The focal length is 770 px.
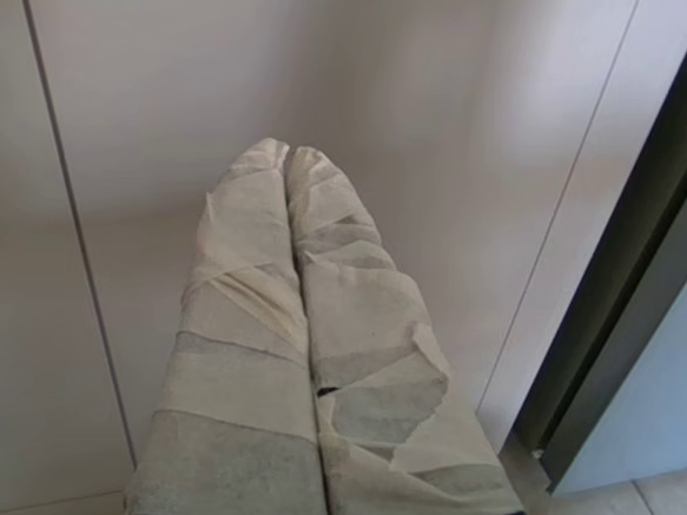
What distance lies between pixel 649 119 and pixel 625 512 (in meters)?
0.675

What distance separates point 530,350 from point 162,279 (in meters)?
0.500

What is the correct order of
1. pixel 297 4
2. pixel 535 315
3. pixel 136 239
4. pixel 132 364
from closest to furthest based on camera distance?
1. pixel 297 4
2. pixel 136 239
3. pixel 132 364
4. pixel 535 315

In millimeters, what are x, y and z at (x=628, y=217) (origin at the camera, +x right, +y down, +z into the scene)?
(287, -43, 853)

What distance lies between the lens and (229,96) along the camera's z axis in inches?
21.95

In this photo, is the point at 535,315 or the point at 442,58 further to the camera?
the point at 535,315

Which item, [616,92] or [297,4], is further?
[616,92]

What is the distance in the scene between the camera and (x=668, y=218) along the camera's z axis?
32.21 inches

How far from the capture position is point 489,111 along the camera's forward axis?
2.162 feet

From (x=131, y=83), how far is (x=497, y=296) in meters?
0.500

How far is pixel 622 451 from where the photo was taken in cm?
110.1

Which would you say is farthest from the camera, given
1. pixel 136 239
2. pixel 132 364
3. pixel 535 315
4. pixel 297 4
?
pixel 535 315

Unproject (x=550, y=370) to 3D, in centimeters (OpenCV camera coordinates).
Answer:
(26.2, 14.4, 107.6)

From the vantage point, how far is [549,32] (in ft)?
2.021

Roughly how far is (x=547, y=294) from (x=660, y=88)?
277 millimetres

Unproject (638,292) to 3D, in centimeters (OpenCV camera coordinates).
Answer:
(30.1, 3.4, 87.3)

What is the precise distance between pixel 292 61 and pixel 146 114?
0.369 ft

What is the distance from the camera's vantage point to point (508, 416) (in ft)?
3.646

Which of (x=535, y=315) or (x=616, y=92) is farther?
(x=535, y=315)

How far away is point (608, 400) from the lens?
97.8 cm

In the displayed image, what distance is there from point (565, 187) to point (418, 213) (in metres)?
0.147

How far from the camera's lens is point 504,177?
0.727 m

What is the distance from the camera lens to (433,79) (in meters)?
0.610
